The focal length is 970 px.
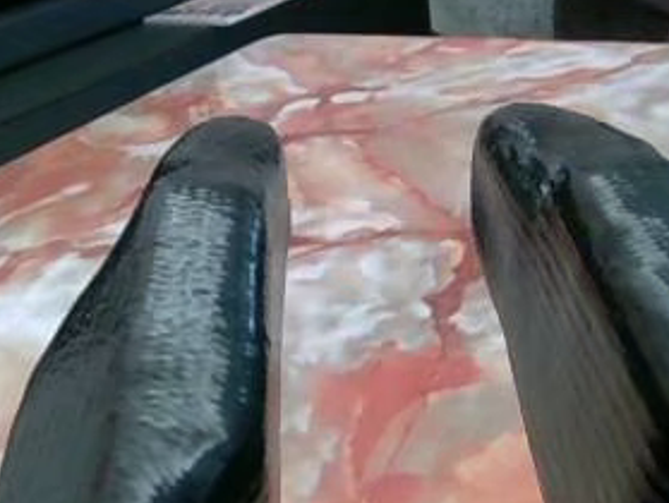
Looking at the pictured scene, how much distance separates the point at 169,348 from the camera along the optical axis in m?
0.061

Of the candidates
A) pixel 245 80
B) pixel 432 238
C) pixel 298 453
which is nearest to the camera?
pixel 298 453

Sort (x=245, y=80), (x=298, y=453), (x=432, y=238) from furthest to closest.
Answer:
1. (x=245, y=80)
2. (x=432, y=238)
3. (x=298, y=453)

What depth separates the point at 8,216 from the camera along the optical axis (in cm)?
54.2

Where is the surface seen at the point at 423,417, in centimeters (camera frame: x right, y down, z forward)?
(2.9, 5.4, 32.4)

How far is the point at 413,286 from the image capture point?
399 millimetres

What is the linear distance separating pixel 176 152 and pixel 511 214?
29mm

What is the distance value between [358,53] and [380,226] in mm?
309

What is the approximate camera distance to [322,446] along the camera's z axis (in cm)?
31.7

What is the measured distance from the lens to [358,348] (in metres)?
0.365

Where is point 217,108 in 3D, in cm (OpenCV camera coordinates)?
(-8.1, -9.8, 66.2)

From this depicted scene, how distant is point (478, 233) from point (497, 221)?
0.039 ft

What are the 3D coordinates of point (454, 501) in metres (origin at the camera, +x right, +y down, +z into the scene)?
(0.034, 0.072, 0.287)

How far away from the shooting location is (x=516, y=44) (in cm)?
69.0

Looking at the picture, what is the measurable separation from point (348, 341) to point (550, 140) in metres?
0.293

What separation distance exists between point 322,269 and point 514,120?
0.341 m

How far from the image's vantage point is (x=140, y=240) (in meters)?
0.070

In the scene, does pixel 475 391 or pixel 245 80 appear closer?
pixel 475 391

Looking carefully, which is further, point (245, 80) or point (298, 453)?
point (245, 80)

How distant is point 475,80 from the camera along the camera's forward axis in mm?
629

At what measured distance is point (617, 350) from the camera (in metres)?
0.065
